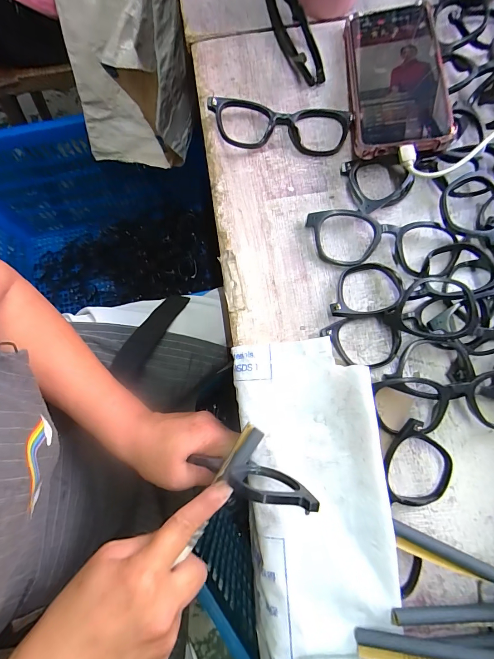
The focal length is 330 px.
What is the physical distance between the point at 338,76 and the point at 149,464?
0.403 meters

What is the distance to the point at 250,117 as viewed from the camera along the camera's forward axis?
0.327 m

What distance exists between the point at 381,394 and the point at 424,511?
0.095m

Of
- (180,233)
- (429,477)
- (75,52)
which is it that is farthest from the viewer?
(180,233)

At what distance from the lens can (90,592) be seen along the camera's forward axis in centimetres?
19.1

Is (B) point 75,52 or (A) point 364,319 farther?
(B) point 75,52

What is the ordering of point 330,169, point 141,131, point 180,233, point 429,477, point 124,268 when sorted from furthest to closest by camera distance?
point 180,233
point 124,268
point 141,131
point 330,169
point 429,477

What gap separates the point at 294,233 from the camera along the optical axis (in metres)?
0.305

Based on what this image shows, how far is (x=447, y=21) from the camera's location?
337 mm

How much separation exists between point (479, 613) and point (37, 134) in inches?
39.77

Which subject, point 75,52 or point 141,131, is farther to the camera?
point 141,131

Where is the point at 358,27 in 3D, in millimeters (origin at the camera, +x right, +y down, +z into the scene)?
(110, -298, 335)

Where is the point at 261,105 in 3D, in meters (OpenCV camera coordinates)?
(0.014, -0.214, 0.320)

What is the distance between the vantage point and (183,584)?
0.706 feet

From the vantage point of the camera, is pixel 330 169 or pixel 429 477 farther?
pixel 330 169

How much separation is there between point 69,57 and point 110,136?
0.144m

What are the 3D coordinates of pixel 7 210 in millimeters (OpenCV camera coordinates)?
(-696, -345, 959)

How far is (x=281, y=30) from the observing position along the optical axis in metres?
0.351

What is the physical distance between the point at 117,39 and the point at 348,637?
66.2 cm

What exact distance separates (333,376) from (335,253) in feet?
0.372

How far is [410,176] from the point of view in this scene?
29.2cm

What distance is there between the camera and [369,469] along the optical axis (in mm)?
243

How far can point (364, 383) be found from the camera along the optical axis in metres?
0.244
